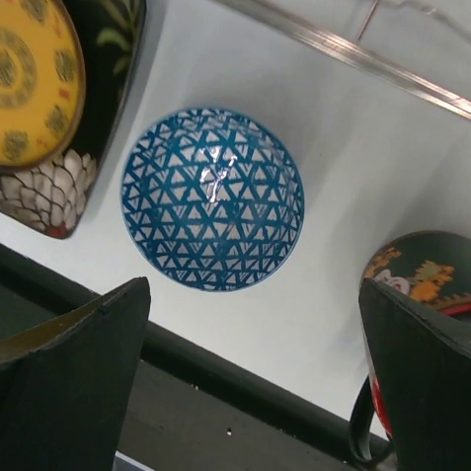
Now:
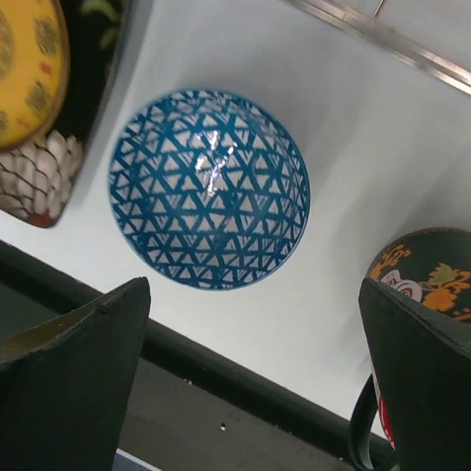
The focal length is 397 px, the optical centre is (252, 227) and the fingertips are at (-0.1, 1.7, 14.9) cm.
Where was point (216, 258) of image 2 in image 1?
[220, 263]
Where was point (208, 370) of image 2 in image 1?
[214, 376]
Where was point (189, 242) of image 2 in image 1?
[194, 249]
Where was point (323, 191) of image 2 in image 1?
[318, 198]
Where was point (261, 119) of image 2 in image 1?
[258, 134]
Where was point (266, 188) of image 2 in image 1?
[265, 197]
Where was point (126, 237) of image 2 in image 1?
[137, 244]
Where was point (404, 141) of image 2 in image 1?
[391, 152]
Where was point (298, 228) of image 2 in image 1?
[294, 231]
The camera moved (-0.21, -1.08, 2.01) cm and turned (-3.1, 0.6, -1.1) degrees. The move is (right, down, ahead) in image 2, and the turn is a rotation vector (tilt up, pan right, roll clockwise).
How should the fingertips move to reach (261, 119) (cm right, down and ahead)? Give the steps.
Same point in image 1: (258, 134)
Lens distortion: small
With the camera's turn undone = (258, 134) rotated by (3.1, -0.6, 1.1) degrees = (256, 111)
Disparity in y = 111 − 119 = -8 px, too small to triangulate
Estimated depth ≈ 20.6 cm
Right of the camera = (x − centre x) × depth ÷ focal length = (261 − 252) × 20.6 ÷ 397 = 0.5 cm
Down from the camera = (y − centre y) × depth ÷ focal length = (119 − 227) × 20.6 ÷ 397 = -5.6 cm
Offset = (right, down, depth) − fingertips = (0.5, -5.6, 20.6) − (-0.1, 1.7, 14.9) = (0.6, -7.3, 5.7) cm
Between the fingers? no
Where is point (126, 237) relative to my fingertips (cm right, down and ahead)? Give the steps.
Same point in image 1: (137, 244)
Lens distortion: small
With the camera's turn undone = (137, 244) rotated by (3.1, -0.6, 1.1) degrees = (132, 220)
Disparity in y = 220 − 237 = -17 px
Pixels from centre = 220 − 227 = -7 px
Depth = (focal length × move down − pixels from centre × move ahead) ÷ disparity = (397 × (-1.08) − (-7) × 2.01) ÷ (-17) = (-428.76 − (-14.07)) ÷ (-17) = -414.69 ÷ (-17) = 24.4 cm
Right of the camera = (x − centre x) × depth ÷ focal length = (126 − 252) × 24.4 ÷ 397 = -7.7 cm
Down from the camera = (y − centre y) × depth ÷ focal length = (237 − 227) × 24.4 ÷ 397 = 0.6 cm
Offset = (right, down, depth) − fingertips = (-7.7, 0.6, 24.4) − (-0.1, 1.7, 14.9) = (-7.6, -1.1, 9.5) cm
Between the fingers? no
